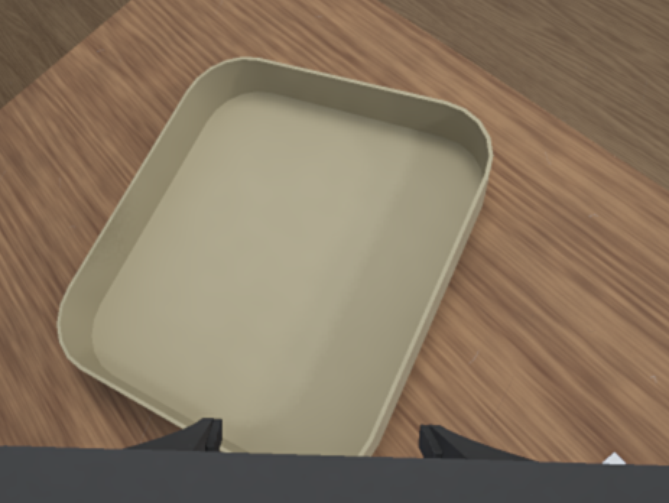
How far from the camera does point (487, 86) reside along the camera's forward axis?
421 millimetres

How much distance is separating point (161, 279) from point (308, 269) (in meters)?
0.121

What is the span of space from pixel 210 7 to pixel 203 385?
1.223 feet

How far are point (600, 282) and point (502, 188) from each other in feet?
0.301

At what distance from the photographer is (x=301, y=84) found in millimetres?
424

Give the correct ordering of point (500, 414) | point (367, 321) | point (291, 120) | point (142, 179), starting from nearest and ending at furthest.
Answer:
point (500, 414), point (367, 321), point (142, 179), point (291, 120)

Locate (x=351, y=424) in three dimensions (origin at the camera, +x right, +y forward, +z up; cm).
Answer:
(1.1, 33.3, -11.4)

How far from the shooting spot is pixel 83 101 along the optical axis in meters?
0.497

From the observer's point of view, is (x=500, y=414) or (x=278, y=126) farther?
(x=278, y=126)

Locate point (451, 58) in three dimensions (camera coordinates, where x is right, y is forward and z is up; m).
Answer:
(0.094, 0.438, 0.157)

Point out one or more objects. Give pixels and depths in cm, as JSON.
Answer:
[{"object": "tray", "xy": [281, 256], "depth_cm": 39.0}]

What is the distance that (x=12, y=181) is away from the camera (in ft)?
1.556

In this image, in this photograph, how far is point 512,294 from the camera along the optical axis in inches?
13.92

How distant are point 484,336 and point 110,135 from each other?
0.375 m

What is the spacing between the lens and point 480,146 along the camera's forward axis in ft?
1.224

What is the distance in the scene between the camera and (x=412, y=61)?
444 millimetres

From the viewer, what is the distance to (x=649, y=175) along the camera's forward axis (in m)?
1.126
